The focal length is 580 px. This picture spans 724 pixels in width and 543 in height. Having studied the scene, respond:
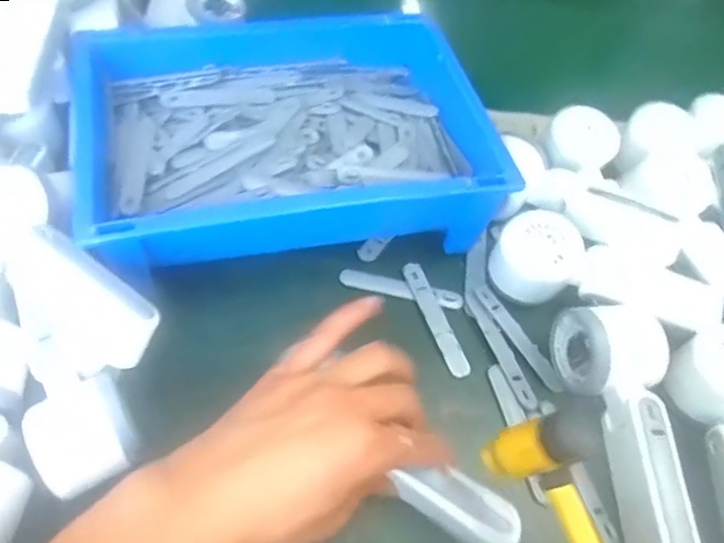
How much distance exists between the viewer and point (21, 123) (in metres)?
0.43

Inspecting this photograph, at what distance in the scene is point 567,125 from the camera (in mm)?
511

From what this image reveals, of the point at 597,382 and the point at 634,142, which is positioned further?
the point at 634,142

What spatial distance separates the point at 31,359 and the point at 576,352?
35.8cm

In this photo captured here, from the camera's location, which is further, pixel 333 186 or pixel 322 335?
pixel 333 186

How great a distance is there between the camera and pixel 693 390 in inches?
16.45

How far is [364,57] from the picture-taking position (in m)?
0.54

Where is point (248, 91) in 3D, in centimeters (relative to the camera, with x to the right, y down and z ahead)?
(-9.5, -15.1, 48.0)

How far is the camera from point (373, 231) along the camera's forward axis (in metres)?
0.47

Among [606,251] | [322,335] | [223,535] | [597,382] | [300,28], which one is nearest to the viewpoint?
[223,535]

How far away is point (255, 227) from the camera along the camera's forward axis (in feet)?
1.46

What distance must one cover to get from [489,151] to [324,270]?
0.15m

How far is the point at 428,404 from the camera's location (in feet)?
1.35

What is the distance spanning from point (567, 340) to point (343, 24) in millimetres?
331

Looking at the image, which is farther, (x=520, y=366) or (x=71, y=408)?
(x=520, y=366)

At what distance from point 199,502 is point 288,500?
0.136 feet

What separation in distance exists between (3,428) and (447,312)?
0.31 metres

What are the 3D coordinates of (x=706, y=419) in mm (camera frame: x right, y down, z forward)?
(222, 96, 409)

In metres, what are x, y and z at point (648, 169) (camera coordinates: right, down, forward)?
(0.234, -0.085, 0.509)

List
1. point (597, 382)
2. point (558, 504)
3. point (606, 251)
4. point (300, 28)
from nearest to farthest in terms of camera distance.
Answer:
point (558, 504)
point (597, 382)
point (606, 251)
point (300, 28)

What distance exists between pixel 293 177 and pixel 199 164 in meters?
0.07

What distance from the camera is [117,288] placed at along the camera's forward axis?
1.085ft

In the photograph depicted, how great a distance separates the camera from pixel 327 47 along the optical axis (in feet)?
1.74
